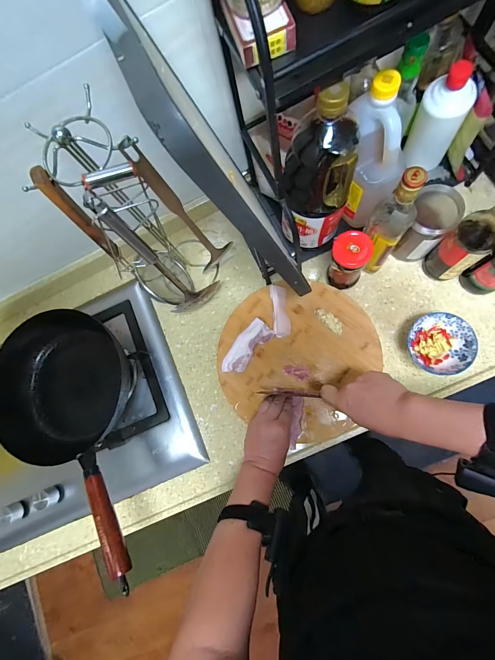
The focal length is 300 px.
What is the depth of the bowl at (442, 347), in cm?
54.9
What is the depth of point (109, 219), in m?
0.419
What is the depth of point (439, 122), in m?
0.487
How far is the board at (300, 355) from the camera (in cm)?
60.2
